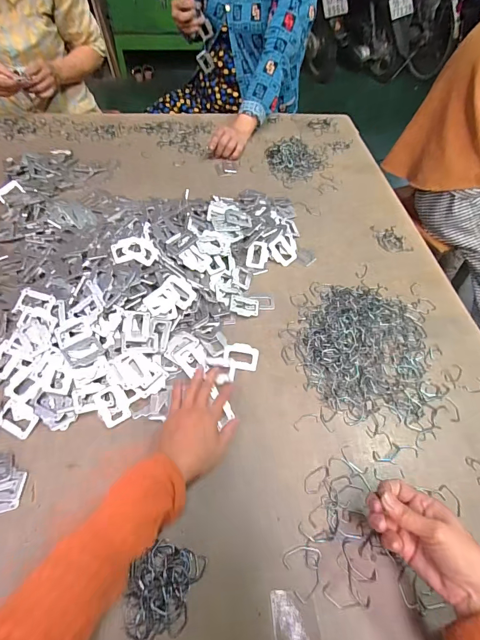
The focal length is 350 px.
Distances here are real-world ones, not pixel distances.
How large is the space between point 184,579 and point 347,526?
19.3 cm

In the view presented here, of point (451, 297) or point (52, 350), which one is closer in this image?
point (52, 350)

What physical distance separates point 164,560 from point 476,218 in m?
1.037

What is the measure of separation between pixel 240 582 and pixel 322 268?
0.506 m

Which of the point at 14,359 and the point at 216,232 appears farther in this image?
the point at 216,232

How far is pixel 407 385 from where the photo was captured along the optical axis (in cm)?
53.1

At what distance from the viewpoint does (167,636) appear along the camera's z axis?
348 mm

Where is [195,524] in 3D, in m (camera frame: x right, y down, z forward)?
(-0.051, 0.235, 0.404)

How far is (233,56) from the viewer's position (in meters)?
1.082

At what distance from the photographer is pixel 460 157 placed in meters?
0.866

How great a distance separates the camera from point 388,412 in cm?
50.6

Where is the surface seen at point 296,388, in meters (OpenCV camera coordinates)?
(0.084, 0.101, 0.520)

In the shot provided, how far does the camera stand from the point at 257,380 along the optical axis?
52.5 cm

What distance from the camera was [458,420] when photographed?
50.6 centimetres

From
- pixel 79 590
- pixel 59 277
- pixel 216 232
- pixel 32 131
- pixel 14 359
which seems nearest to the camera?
pixel 79 590

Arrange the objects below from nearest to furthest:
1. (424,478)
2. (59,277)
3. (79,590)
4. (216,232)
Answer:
(79,590), (424,478), (59,277), (216,232)

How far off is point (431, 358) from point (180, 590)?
47.4cm

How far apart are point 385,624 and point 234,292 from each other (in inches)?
18.45

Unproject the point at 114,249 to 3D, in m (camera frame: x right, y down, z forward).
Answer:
(-0.205, -0.115, 0.574)

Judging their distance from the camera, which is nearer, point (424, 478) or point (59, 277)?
point (424, 478)

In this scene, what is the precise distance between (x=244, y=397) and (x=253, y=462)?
0.293 ft

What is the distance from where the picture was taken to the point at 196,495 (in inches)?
16.45

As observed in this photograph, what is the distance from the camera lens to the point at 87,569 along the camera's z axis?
0.292m
